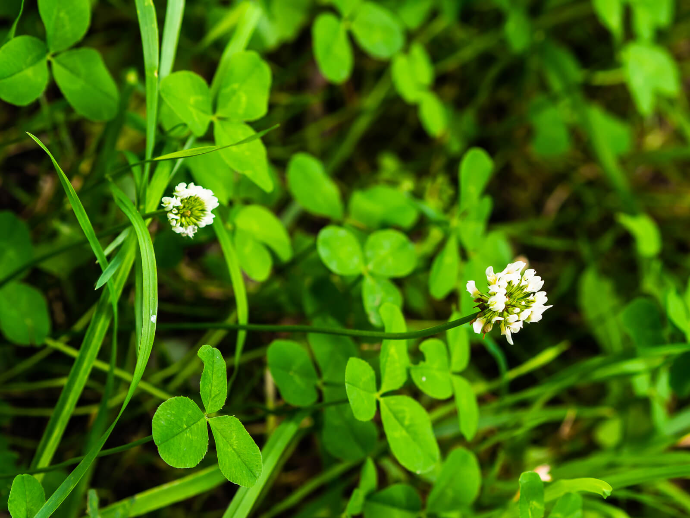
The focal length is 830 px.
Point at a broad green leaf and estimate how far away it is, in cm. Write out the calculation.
Location: (393, 349)
Edge pixels: (393, 304), (393, 390)
Size in the image = 390 − 304 = 86 px
Actual size ≈ 2.1 cm
Distance = focal length × actual size ÷ size in the image = 830 × 2.1 ÷ 86 = 20.3 cm
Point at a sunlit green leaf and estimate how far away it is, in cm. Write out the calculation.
Location: (180, 432)
Edge pixels: (173, 398), (187, 467)
Size in the image = √((187 − 173)² + (467 − 398)²) = 70 px
Actual size ≈ 1.5 cm
Distance = focal length × actual size ÷ size in the image = 830 × 1.5 ÷ 70 = 17.8 cm
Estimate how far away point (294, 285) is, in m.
0.251
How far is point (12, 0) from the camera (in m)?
0.255
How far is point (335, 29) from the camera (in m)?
0.269
